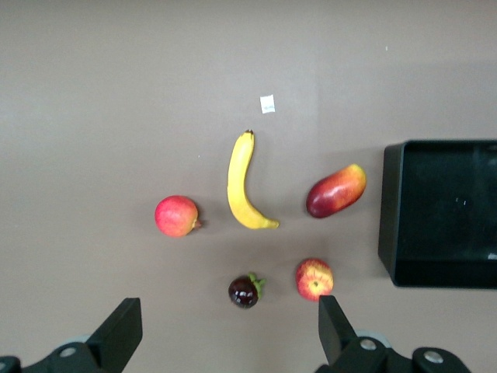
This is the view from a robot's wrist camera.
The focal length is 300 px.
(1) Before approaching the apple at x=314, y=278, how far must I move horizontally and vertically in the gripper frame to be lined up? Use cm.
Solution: To line the gripper up with the apple at x=314, y=278 in its own frame, it should move 12.3 cm to the right and 12.9 cm down.
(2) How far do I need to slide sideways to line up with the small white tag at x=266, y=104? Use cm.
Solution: Best guess: 3.9 cm to the right.
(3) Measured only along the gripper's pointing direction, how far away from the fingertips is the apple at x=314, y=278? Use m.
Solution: 0.365 m or so.
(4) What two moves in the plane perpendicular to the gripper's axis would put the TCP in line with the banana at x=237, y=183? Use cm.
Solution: Move the gripper 1.6 cm to the left and 3.9 cm up.
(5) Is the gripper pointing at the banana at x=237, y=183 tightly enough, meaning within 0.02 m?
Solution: no
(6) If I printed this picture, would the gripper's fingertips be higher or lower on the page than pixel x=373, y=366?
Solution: The gripper's fingertips are higher in the picture.
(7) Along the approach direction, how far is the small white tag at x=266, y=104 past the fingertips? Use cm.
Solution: 40.8 cm more.
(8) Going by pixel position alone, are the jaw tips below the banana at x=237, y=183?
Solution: Yes.
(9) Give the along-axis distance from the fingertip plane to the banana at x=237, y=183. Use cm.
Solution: Close to 39.5 cm.
